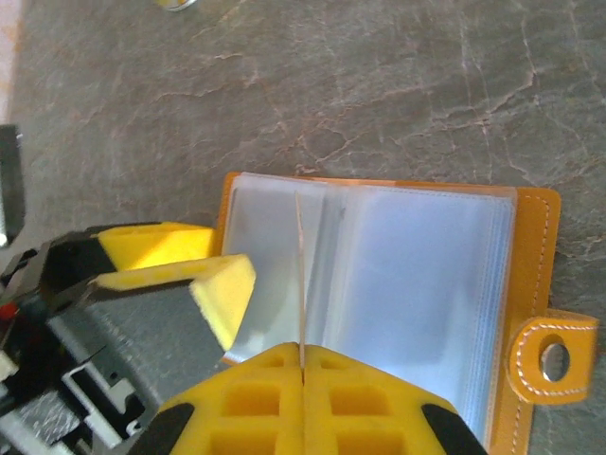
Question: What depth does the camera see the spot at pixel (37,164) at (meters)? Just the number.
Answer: 0.382

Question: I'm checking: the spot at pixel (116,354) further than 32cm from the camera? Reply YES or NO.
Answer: NO

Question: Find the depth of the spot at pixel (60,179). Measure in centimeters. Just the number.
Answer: 34.8

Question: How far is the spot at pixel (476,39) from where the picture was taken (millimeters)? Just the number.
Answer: 144

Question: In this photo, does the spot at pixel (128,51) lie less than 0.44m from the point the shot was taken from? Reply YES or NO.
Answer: YES

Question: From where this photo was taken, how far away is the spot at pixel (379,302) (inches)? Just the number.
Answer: 5.9

